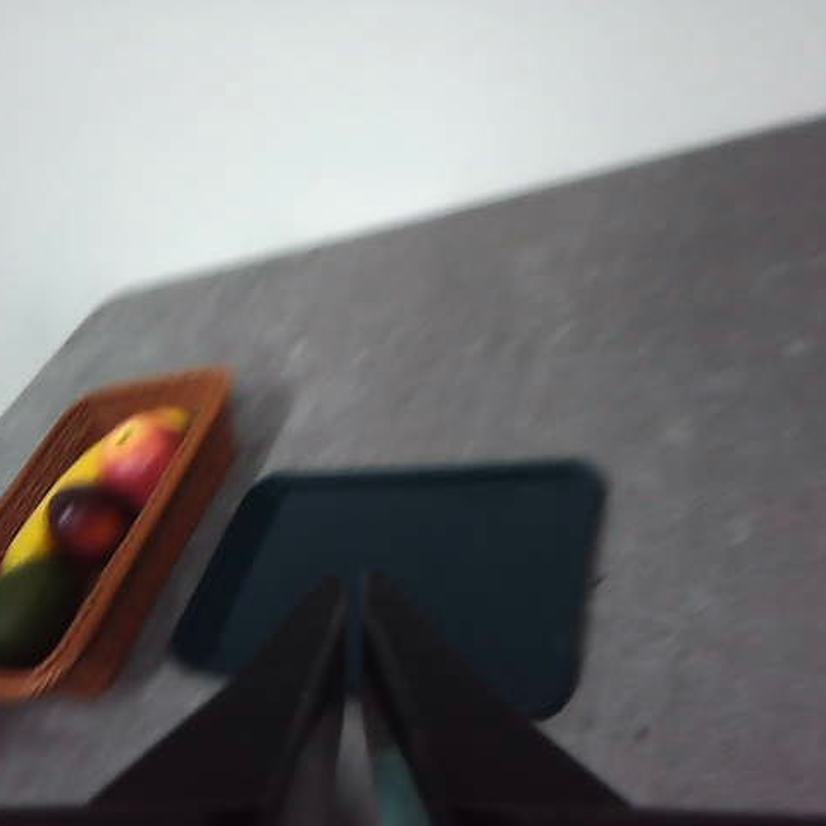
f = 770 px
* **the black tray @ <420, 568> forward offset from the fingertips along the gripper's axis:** 300 millimeters
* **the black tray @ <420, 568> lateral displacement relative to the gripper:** right by 43 millimeters
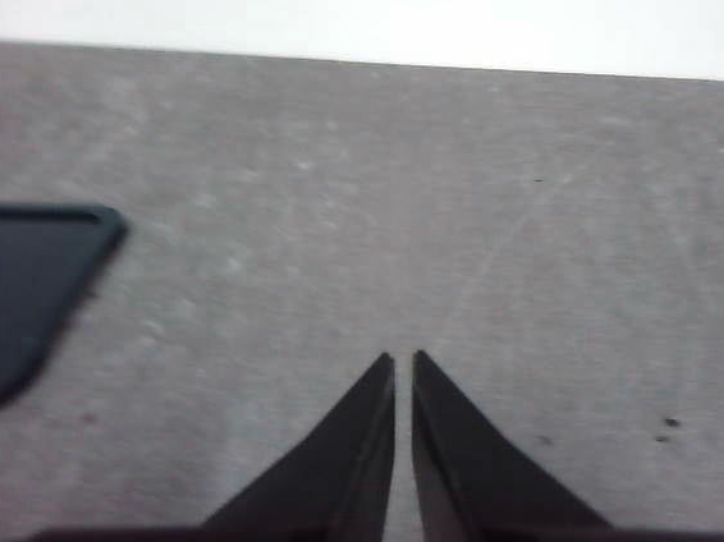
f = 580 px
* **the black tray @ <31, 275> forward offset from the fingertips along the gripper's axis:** 186 millimeters
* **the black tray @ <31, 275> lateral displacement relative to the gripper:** left by 204 millimeters
